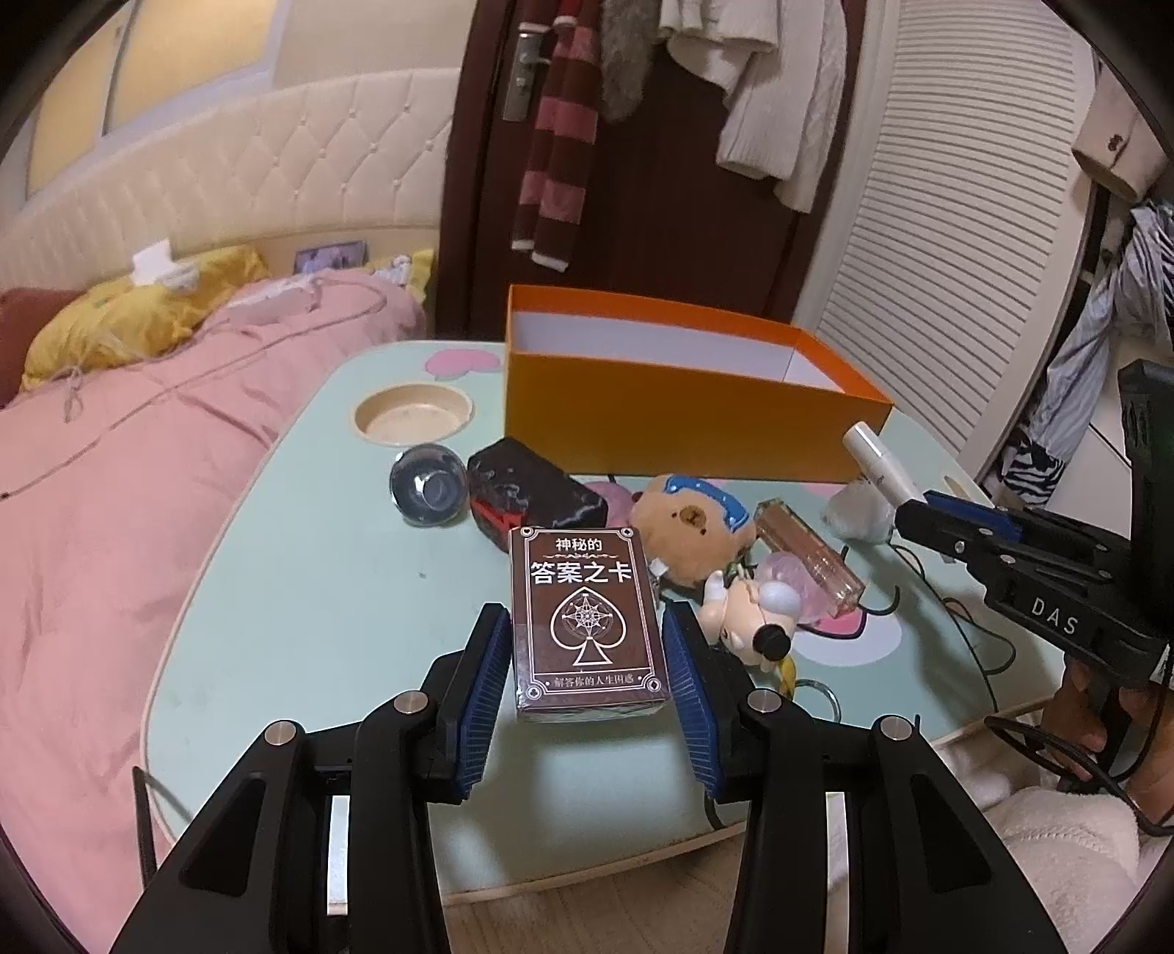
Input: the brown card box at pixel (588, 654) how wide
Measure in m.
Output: 0.036 m
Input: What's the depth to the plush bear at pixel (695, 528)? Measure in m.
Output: 0.172 m
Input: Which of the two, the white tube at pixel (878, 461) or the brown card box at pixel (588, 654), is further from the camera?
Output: the white tube
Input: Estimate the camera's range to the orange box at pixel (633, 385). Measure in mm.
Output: 199 mm
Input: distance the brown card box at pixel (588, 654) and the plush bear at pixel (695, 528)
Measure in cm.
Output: 8.3 cm
